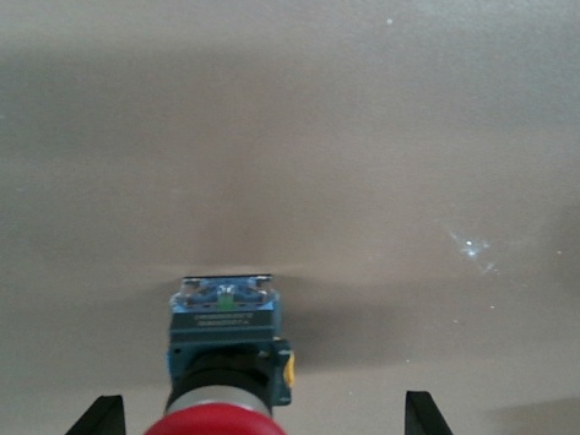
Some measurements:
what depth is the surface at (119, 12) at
14 centimetres
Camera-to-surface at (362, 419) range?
21 centimetres
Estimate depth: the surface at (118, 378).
19 centimetres
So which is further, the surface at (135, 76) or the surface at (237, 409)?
the surface at (135, 76)
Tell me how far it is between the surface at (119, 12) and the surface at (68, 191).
6 centimetres
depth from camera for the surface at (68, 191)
16 centimetres
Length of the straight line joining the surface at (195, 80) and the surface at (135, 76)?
2 centimetres
